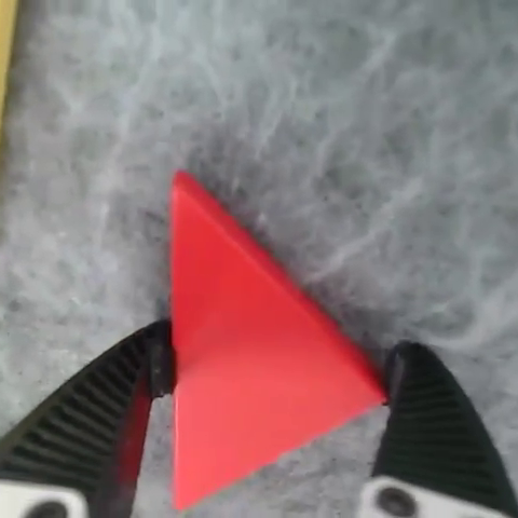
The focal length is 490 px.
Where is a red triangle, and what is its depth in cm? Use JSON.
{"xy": [271, 377], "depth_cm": 11.1}
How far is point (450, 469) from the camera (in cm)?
8.0
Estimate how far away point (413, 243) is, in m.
0.100
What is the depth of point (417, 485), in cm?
7.7
